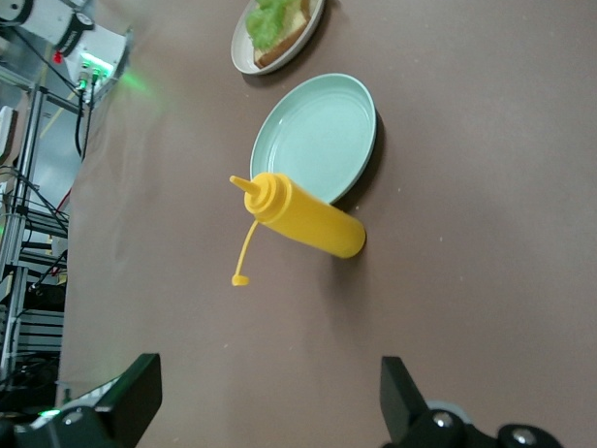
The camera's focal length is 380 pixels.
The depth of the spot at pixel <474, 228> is 0.346 m.
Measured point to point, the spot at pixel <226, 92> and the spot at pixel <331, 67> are 0.239 m apart.
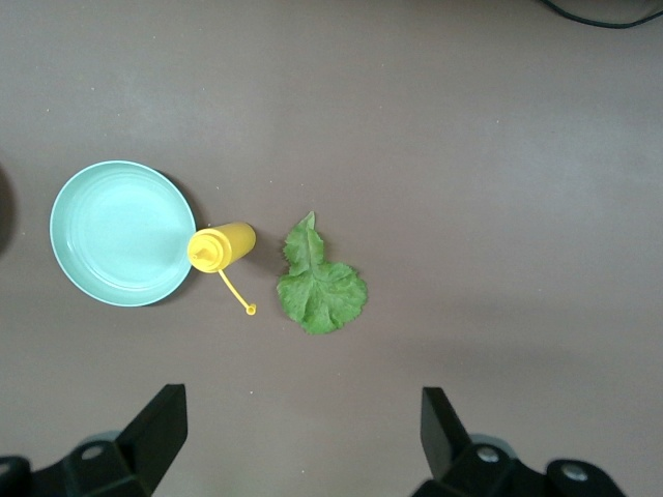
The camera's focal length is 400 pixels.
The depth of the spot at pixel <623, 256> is 0.559 m.
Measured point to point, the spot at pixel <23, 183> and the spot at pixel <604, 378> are 0.880 m apart.
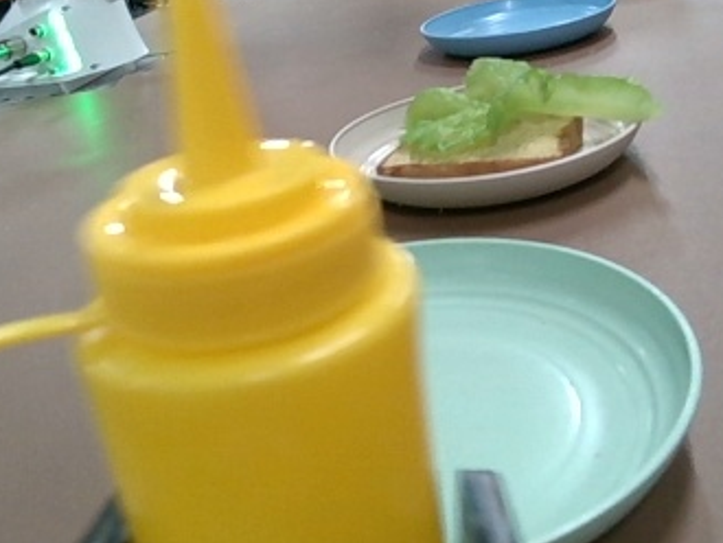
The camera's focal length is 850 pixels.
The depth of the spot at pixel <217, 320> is 0.094 m.
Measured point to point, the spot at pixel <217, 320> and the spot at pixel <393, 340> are 0.022 m apart.
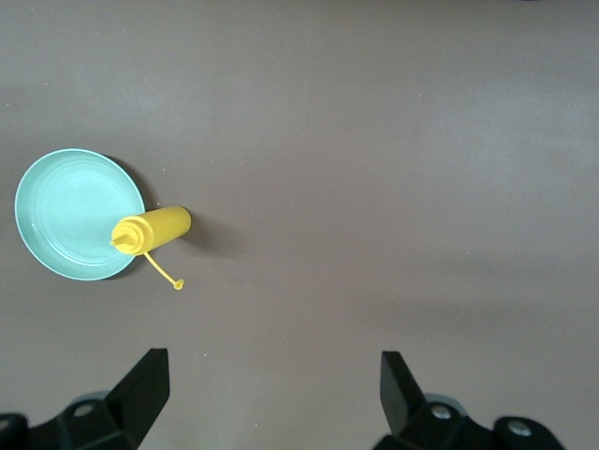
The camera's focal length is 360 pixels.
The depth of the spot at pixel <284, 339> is 0.580 m.
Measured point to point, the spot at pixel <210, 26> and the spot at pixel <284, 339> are 0.479 m apart.
